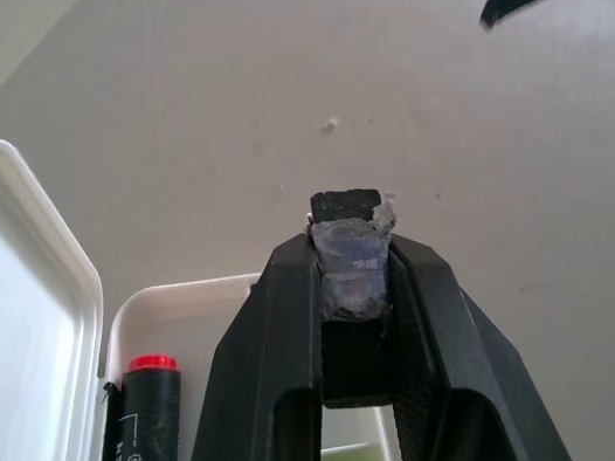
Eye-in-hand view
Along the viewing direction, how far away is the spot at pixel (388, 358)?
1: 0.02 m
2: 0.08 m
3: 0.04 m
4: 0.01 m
2
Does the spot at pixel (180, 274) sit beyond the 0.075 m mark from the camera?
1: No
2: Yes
2
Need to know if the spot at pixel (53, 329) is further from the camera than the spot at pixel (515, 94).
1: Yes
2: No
2
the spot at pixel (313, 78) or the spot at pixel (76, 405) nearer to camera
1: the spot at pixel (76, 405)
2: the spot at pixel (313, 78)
1
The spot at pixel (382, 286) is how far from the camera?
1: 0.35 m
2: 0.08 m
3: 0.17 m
2
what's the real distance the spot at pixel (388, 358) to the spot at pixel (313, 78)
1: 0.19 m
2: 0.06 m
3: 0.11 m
1
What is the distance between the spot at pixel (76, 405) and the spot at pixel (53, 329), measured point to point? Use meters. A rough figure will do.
0.03 m
